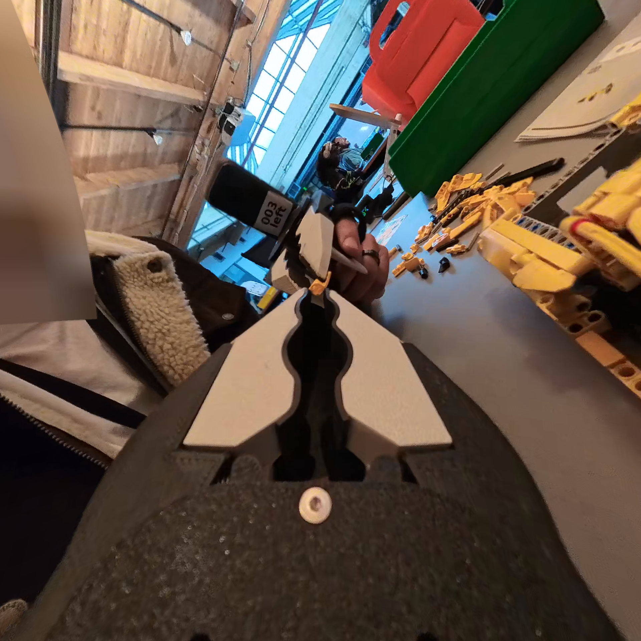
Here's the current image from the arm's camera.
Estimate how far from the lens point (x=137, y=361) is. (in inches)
around 10 in
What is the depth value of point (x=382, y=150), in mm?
around 2621 mm
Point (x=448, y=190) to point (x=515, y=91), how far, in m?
around 0.15 m
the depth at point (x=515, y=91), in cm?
around 38 cm
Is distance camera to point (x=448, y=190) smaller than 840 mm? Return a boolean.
true
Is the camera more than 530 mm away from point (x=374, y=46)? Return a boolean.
true
